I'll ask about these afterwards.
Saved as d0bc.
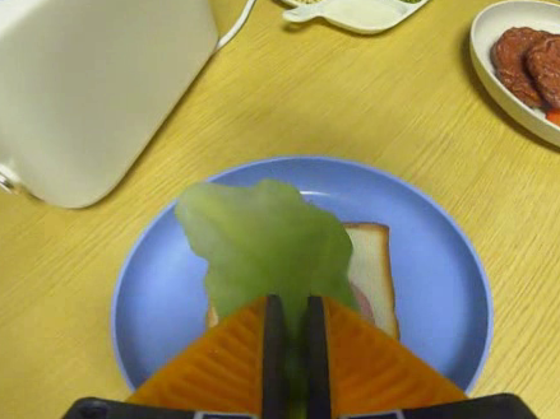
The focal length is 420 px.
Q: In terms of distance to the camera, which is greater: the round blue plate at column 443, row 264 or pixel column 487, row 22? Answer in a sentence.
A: Pixel column 487, row 22 lies farther out.
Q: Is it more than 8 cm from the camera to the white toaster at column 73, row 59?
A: Yes.
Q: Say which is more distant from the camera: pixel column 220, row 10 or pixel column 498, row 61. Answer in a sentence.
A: Pixel column 220, row 10 is deeper.
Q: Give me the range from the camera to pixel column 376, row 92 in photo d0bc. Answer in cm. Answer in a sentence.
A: The camera is 31.3 cm from pixel column 376, row 92 in photo d0bc.
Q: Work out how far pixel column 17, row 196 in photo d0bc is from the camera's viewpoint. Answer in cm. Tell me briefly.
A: Looks like 29.3 cm.
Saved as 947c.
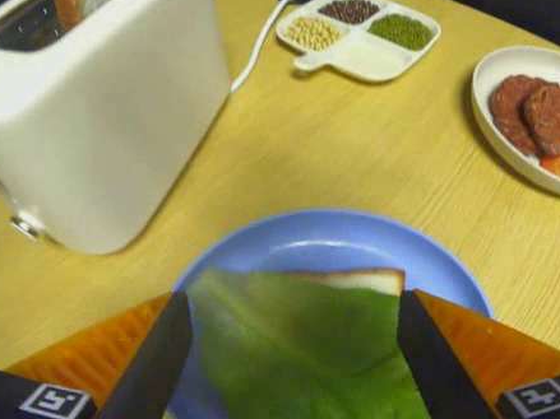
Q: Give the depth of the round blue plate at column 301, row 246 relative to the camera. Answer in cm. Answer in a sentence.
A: The camera is 27.3 cm from the round blue plate at column 301, row 246.
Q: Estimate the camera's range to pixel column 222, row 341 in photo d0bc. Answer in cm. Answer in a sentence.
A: The depth is 11.8 cm.
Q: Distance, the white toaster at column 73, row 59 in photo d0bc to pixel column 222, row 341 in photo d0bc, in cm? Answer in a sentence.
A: It comes to 18.3 cm.
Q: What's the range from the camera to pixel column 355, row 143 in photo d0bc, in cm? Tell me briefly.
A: Roughly 29.1 cm.
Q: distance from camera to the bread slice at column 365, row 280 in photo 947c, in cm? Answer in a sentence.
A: That's 24.7 cm.
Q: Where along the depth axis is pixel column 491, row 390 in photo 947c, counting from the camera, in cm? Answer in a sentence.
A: I'd say 8.4 cm.
